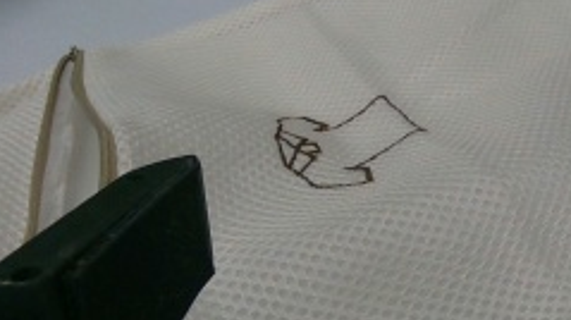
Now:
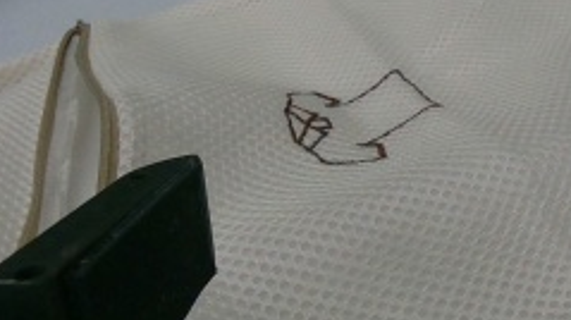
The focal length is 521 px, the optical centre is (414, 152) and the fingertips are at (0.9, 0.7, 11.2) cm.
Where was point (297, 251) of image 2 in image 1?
[288, 273]
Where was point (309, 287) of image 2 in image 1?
[299, 307]
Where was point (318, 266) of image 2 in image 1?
[308, 286]
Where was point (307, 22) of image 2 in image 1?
[295, 49]
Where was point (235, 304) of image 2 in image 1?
out of view
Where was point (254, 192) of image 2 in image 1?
[246, 215]
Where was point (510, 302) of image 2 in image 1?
[490, 318]
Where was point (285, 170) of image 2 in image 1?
[276, 194]
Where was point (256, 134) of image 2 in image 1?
[248, 160]
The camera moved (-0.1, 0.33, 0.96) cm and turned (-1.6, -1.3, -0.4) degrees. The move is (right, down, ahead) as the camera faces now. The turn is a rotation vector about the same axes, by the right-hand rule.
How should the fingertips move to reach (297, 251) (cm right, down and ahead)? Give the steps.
In image 1: (288, 273)
Lens distortion: small
With the camera's turn undone = (288, 273) rotated by (1.6, 1.3, 0.4) degrees = (300, 256)
Disparity in y = 256 - 251 = 5 px, too small to triangulate
Depth by eye ~ 16.0 cm
Right of the camera = (x - centre x) * depth / focal length = (297 - 414) * 16.0 / 521 = -3.6 cm
Down from the camera = (y - centre y) * depth / focal length = (251 - 152) * 16.0 / 521 = 3.0 cm
From the fingertips = (right, down, depth) - fingertips = (-3.6, 3.0, 16.0) - (0.9, 0.7, 11.2) = (-4.5, 2.3, 4.8) cm
Between the fingers? no
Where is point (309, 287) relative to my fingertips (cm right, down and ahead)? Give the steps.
In image 1: (299, 307)
Lens distortion: small
With the camera's turn undone = (299, 307) rotated by (1.6, 1.3, 0.4) degrees = (311, 290)
Disparity in y = 290 - 287 = 3 px, too small to triangulate
Depth by eye ~ 15.3 cm
Right of the camera = (x - centre x) * depth / focal length = (309 - 414) * 15.3 / 521 = -3.1 cm
Down from the camera = (y - centre y) * depth / focal length = (287 - 152) * 15.3 / 521 = 4.0 cm
From the fingertips = (right, down, depth) - fingertips = (-3.1, 4.0, 15.3) - (0.9, 0.7, 11.2) = (-4.0, 3.3, 4.1) cm
Between the fingers? no
